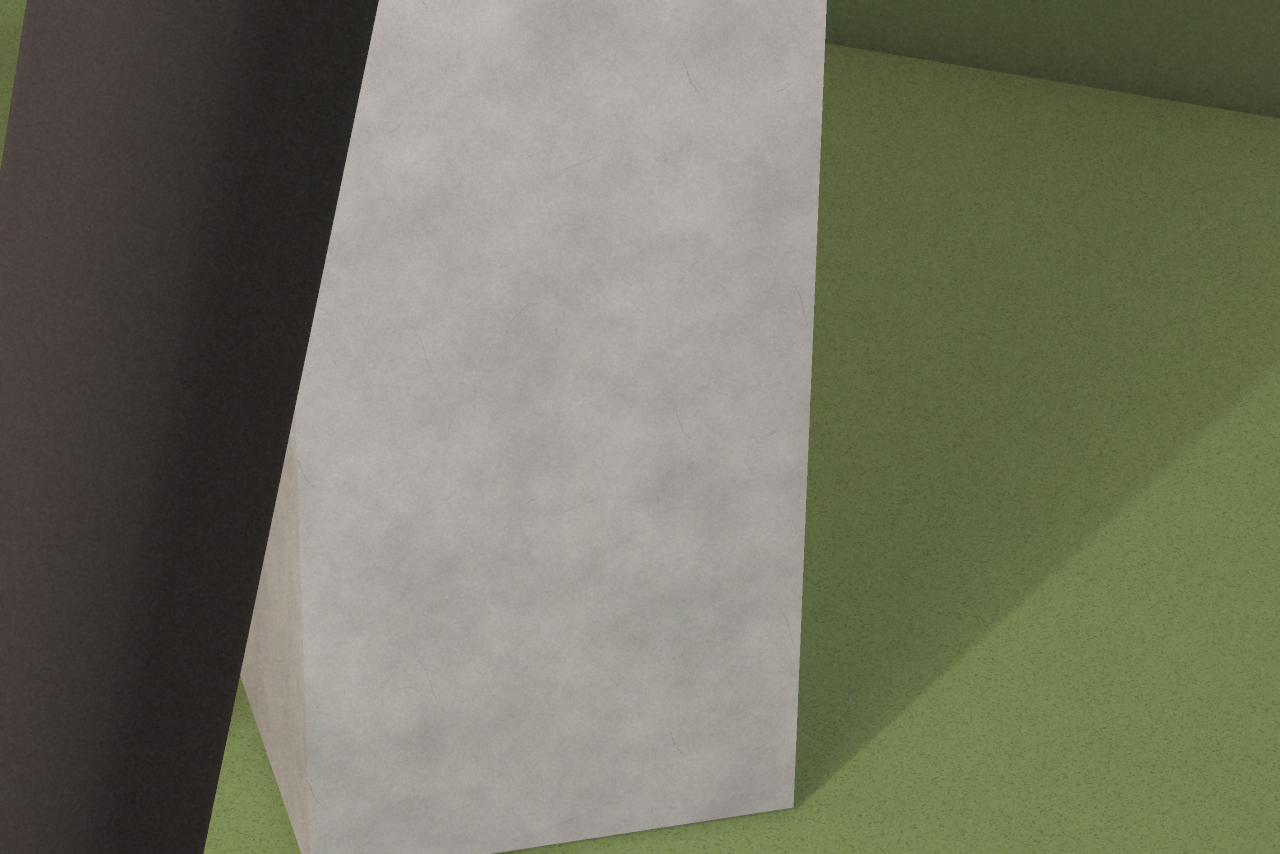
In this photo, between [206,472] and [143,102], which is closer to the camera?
[143,102]

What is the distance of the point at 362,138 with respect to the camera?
2.25 meters

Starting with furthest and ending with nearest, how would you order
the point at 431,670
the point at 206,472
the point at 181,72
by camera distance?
1. the point at 431,670
2. the point at 206,472
3. the point at 181,72

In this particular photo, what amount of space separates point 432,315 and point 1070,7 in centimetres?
130.0

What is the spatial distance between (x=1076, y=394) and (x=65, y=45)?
242.2 cm

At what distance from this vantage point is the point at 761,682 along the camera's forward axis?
2.51 metres

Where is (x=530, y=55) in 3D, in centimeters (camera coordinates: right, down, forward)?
(-6.1, -20.8, 225.3)

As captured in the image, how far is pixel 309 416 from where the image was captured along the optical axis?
2330mm

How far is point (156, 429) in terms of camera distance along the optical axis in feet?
2.26

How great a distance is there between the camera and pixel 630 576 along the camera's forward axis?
244.7 cm

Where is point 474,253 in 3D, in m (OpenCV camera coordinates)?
(-0.095, -0.100, 2.306)

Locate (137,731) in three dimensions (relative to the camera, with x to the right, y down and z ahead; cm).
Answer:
(-9.1, 5.5, 72.6)

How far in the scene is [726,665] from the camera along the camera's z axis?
250.0 centimetres

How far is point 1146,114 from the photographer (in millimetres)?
3467

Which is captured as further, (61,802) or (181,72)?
(61,802)

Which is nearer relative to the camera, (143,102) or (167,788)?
(143,102)

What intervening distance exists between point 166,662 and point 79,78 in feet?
0.38

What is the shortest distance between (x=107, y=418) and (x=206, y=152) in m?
0.06

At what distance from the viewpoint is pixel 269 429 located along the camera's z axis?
70.6 cm

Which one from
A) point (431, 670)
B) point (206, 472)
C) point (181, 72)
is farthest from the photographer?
point (431, 670)

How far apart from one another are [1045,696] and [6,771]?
200.2 cm

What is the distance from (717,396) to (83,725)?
1.69 meters

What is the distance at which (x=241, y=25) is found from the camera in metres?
0.65
